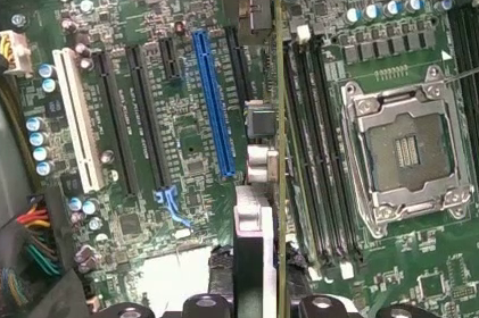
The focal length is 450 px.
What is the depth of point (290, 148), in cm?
28.1
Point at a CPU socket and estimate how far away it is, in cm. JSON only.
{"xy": [409, 168], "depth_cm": 28.9}
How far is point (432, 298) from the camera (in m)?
0.30
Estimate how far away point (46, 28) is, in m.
0.27
